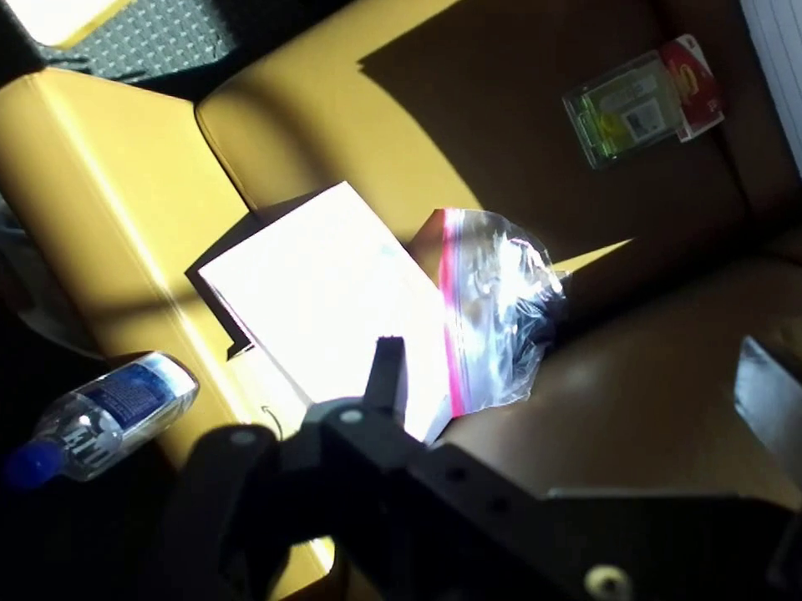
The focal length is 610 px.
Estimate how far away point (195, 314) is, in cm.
60.2
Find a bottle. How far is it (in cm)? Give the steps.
Location: (125, 409)
Edges: (73, 389), (122, 460)
Apparent size = √((122 − 73)² + (460 − 389)²) = 86 px
True size ≈ 6.7 cm
Depth = focal length × true size ÷ apparent size = 610 × 6.7 ÷ 86 = 47.5 cm
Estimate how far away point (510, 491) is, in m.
0.089
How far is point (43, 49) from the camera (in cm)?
123.6
